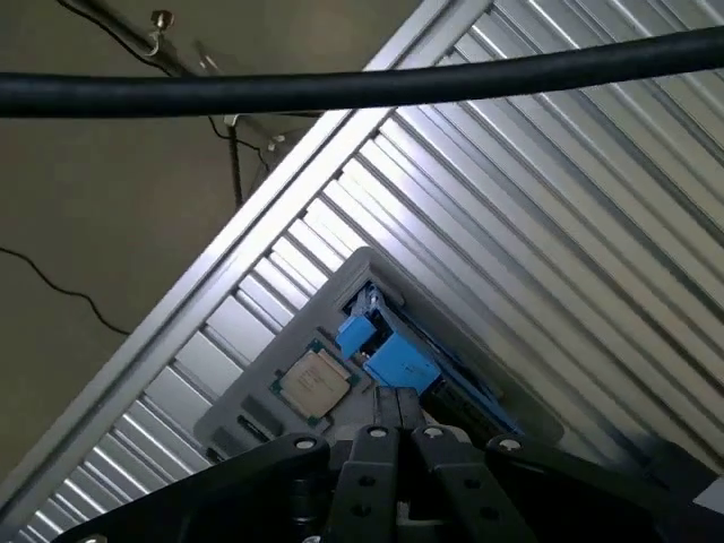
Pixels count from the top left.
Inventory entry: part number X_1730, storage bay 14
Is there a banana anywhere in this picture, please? No, there isn't.
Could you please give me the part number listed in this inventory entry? X_1730
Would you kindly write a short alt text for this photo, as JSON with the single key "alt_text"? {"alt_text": "A robot gripper above a grey tray of computer parts on a ribbed metal surface, with a black cable crossing the view."}
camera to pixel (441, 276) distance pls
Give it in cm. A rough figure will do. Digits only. 34
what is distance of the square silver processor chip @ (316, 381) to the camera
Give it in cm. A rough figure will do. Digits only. 33
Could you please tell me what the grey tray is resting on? The grey tray is resting on a ribbed, silvery metal surface.
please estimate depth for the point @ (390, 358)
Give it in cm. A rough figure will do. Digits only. 18
